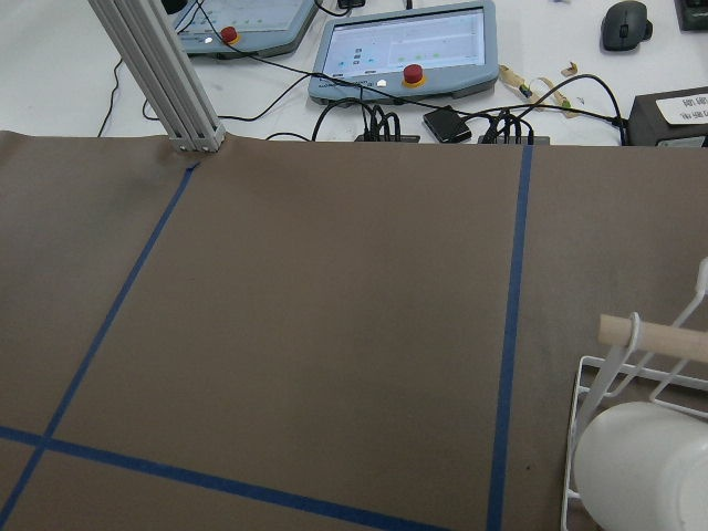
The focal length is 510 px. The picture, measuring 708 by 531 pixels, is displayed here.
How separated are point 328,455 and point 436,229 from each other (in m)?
0.240

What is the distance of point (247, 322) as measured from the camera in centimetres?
49.4

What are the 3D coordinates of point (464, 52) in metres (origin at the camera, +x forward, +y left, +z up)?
(0.798, -0.169, 0.330)

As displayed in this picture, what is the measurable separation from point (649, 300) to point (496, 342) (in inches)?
5.26

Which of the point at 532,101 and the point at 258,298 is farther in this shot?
the point at 532,101

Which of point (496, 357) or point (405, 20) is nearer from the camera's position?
point (496, 357)

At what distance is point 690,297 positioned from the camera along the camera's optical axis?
0.425m

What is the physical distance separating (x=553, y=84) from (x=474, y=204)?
35.4 centimetres

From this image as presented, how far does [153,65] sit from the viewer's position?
0.556 metres

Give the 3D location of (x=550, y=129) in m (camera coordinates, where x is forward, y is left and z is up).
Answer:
(0.708, -0.270, 0.185)

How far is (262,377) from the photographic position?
1.500 feet

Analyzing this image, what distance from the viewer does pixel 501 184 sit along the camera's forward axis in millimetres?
533

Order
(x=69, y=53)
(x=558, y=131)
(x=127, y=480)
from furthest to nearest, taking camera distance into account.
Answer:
(x=69, y=53) > (x=558, y=131) > (x=127, y=480)

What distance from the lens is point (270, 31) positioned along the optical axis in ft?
3.119

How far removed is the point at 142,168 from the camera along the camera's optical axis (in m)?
0.663

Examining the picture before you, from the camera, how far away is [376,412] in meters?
0.419

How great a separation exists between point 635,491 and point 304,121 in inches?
28.06

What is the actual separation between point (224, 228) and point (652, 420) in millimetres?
450

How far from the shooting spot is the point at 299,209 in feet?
1.864

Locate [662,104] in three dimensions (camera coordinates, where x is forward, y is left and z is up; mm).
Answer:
(604, -363, 189)

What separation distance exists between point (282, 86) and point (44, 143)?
0.381 meters

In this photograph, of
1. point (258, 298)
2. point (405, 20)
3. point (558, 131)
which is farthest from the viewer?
point (405, 20)
